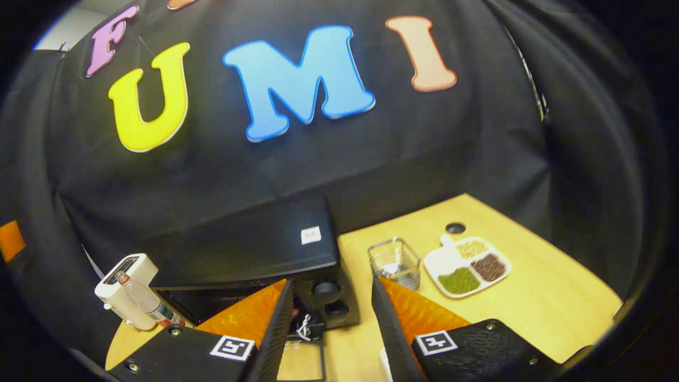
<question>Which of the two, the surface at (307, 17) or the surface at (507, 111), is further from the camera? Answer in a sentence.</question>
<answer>The more distant is the surface at (507, 111).</answer>
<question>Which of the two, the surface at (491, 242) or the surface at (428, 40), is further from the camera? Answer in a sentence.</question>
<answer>The more distant is the surface at (428, 40).</answer>
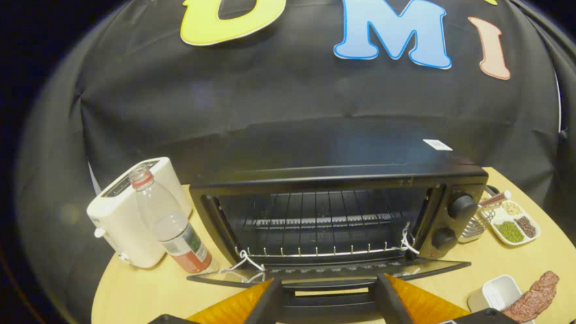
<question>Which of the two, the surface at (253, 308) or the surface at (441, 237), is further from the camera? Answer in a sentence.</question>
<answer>The more distant is the surface at (441, 237).</answer>
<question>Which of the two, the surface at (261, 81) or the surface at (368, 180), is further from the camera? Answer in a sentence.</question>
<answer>The more distant is the surface at (261, 81).</answer>
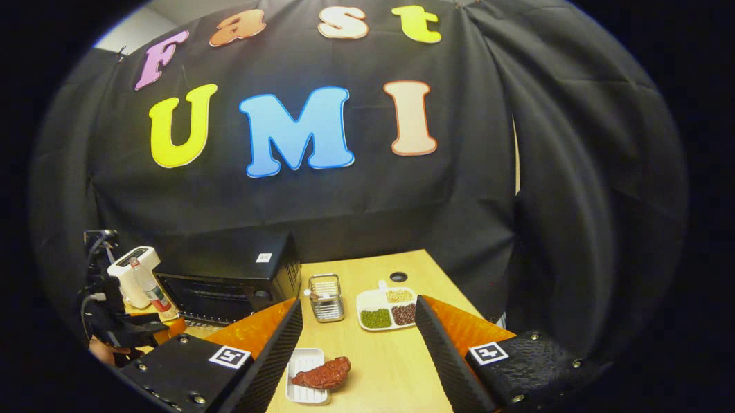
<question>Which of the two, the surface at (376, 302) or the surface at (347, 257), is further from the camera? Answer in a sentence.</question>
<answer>The more distant is the surface at (347, 257).</answer>
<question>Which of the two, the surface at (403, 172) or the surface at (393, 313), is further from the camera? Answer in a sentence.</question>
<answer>The more distant is the surface at (403, 172).</answer>
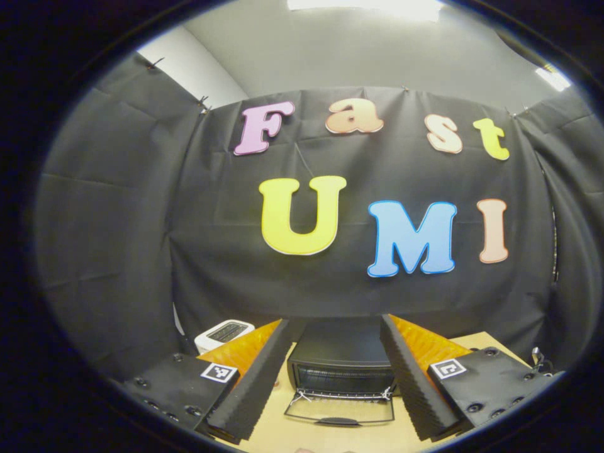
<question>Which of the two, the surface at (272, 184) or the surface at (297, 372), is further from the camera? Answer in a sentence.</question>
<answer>The more distant is the surface at (272, 184).</answer>
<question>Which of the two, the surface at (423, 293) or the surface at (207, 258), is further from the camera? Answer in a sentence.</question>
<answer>The more distant is the surface at (207, 258).</answer>
